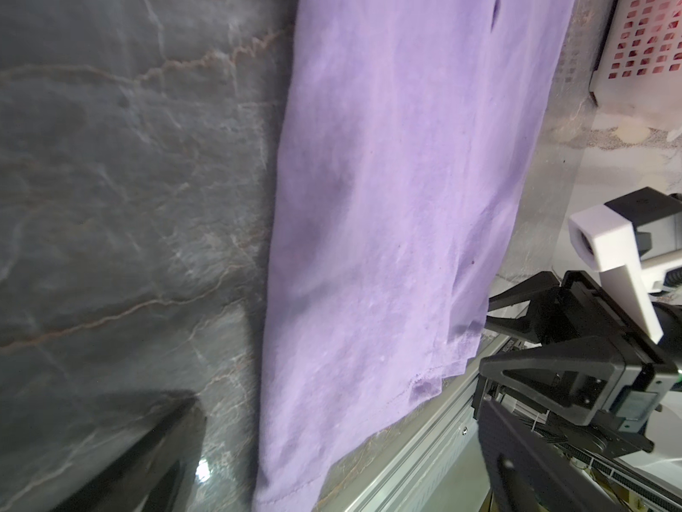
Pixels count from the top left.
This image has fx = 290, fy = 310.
Which has the lower depth value, the spot at pixel (338, 327) or the spot at pixel (223, 347)?
The spot at pixel (223, 347).
Camera-wise, the spot at pixel (542, 353) or the spot at pixel (201, 126), which is closer?
The spot at pixel (201, 126).
I want to know how far the spot at pixel (553, 300) is from the camera.
Roughly 24.7 cm.
closest to cam between the spot at pixel (325, 260) and the spot at pixel (75, 249)?
The spot at pixel (75, 249).
How far do you reckon the spot at pixel (75, 249) is from the spot at pixel (553, 300)?
Roughly 30.4 cm.
Estimate the distance that separates the spot at pixel (542, 353) and the spot at pixel (325, 260).
Roughly 18.6 cm.
Could you work out the distance between the spot at pixel (223, 347) and the spot at pixel (201, 126)?
Roughly 6.3 cm.
